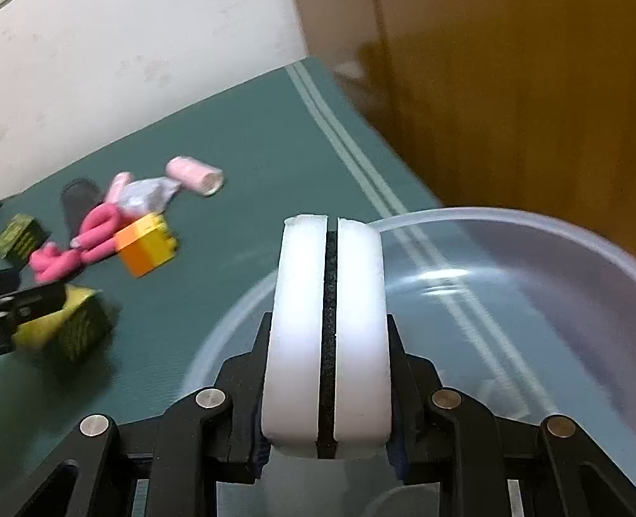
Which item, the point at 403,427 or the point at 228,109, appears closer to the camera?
the point at 403,427

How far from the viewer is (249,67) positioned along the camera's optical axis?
2.281ft

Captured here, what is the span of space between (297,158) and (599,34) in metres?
0.29

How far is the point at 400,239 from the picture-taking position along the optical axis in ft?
0.69

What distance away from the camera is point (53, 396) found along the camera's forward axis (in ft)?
0.77

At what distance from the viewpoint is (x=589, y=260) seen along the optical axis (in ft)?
0.51

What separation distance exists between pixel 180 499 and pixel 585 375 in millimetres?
177

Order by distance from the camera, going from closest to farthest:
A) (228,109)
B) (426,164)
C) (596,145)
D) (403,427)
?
(403,427) < (596,145) < (426,164) < (228,109)

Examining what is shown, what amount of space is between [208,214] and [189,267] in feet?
0.21

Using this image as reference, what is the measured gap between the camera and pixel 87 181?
0.39m

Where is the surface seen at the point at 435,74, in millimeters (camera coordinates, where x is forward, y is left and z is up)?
(262, -89, 136)

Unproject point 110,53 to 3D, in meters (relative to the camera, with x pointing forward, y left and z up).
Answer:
(0.599, 0.403, 0.382)

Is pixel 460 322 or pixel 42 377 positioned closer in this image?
pixel 460 322

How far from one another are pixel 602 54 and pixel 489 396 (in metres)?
0.16

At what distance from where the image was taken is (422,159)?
355 mm

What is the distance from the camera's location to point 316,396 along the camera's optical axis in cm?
8.1

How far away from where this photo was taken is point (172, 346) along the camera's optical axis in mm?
246

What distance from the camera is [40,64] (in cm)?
56.3

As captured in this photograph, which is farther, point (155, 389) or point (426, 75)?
point (426, 75)

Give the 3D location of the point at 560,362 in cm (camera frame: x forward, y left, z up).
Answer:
(15.9, -11.6, -5.3)

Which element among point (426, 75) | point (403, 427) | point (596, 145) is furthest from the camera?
point (426, 75)

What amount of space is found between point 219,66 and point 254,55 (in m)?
0.07

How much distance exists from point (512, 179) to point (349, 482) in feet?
0.64
